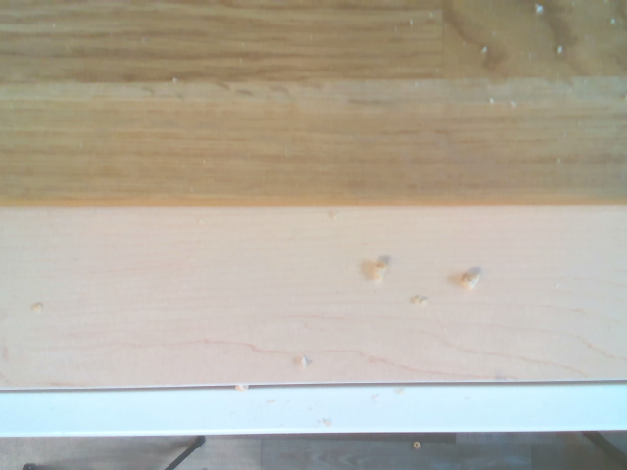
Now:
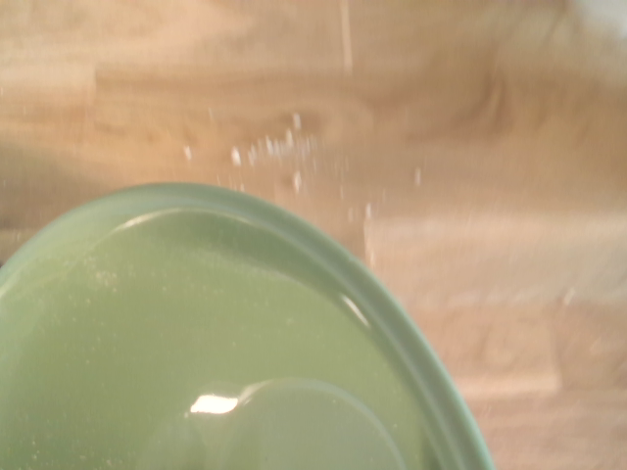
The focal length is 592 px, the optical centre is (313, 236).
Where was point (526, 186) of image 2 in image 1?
out of view
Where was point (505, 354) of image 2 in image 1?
out of view
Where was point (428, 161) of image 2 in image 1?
out of view
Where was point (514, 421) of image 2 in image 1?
out of view
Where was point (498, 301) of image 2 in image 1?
out of view
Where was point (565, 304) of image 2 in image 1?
out of view
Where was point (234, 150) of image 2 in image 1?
out of view
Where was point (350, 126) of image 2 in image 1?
out of view
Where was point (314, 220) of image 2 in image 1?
out of view
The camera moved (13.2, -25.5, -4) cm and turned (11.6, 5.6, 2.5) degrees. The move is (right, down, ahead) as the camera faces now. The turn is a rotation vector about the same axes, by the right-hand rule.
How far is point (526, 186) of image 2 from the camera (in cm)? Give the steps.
In image 1: out of view, so can't triangulate
Depth ≈ 33.5 cm
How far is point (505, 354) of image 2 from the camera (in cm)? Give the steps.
In image 1: out of view, so can't triangulate
Depth ≈ 30.9 cm
